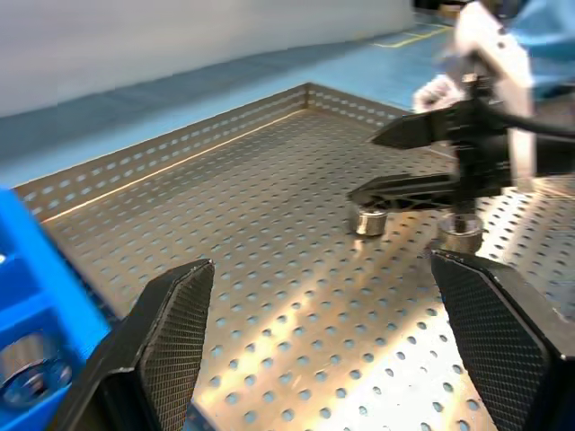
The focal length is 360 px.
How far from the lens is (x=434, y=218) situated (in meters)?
0.34

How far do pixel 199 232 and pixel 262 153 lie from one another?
15.4 centimetres

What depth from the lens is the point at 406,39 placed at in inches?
39.44

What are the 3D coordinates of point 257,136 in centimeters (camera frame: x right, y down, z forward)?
(-4.1, -10.7, 46.7)

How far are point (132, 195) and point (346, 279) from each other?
0.23m

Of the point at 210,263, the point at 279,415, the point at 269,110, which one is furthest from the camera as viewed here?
the point at 269,110

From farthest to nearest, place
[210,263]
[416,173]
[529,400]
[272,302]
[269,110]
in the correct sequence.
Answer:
[269,110]
[416,173]
[272,302]
[210,263]
[529,400]

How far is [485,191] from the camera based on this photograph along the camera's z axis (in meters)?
0.25

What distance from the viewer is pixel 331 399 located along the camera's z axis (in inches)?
7.89

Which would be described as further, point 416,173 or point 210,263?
point 416,173

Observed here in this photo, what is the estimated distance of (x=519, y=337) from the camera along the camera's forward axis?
0.216 ft

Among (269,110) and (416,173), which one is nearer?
(416,173)

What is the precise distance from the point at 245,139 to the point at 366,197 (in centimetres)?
21.3

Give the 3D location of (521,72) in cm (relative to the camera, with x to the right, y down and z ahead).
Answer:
(13.4, -8.3, 20.2)

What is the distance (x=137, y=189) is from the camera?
36.8 centimetres

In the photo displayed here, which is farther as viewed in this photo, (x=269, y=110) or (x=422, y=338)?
(x=269, y=110)

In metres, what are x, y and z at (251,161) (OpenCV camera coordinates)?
(-0.044, -0.065, 0.415)

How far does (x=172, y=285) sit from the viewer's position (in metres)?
0.08

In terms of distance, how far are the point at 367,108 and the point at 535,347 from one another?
0.47 m

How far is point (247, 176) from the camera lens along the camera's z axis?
388 mm

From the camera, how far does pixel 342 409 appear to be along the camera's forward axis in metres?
0.20

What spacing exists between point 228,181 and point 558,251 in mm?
315

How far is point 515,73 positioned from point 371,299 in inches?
6.64
